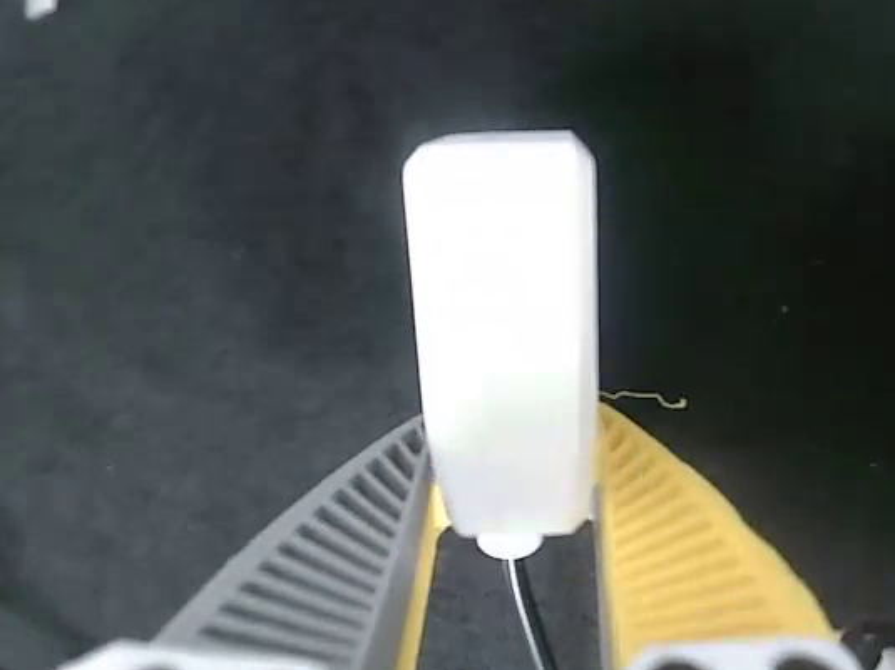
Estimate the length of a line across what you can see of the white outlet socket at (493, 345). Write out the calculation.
Actual span ≈ 2.4 cm
Edge pixels: (417, 348), (598, 343)
Apparent span = sqrt((598 - 417)^2 + (348 - 343)^2) = 181 px
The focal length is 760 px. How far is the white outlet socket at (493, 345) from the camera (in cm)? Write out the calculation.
Depth = focal length * actual span / apparent span = 760 * 2.4 / 181 = 10.1 cm
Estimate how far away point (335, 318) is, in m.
0.142
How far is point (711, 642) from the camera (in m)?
0.077
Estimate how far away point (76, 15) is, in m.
0.131
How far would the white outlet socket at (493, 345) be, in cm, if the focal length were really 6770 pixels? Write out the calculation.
Depth = focal length * actual span / apparent span = 6770 * 2.4 / 181 = 89.8 cm
